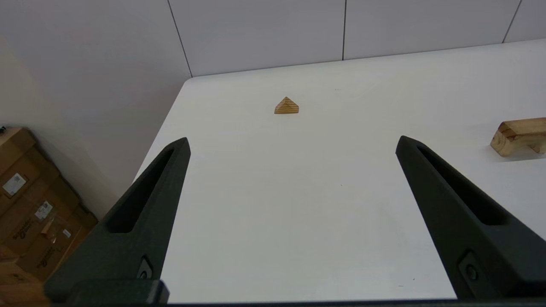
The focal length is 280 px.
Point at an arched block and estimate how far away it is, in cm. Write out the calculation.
Pixel: (518, 134)
Opposite edges: (517, 119), (519, 149)
Size in the image = √((519 - 517)² + (149 - 119)²) = 30 px
True size ≈ 4.2 cm
Distance from the camera = focal length · true size / size in the image = 280 · 4.2 / 30 = 39.2 cm
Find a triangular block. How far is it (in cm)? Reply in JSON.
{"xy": [286, 105], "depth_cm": 54.5}
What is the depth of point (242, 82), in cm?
66.5
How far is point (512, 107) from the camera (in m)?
0.49
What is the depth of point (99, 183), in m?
1.07
